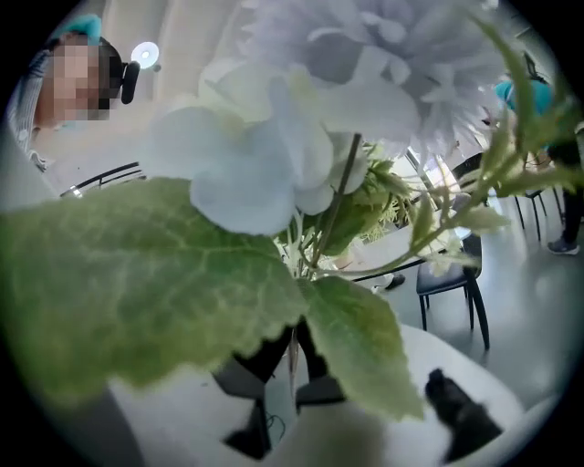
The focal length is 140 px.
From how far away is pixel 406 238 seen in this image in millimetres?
862

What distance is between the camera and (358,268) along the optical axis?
0.91 metres

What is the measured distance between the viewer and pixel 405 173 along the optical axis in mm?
2771
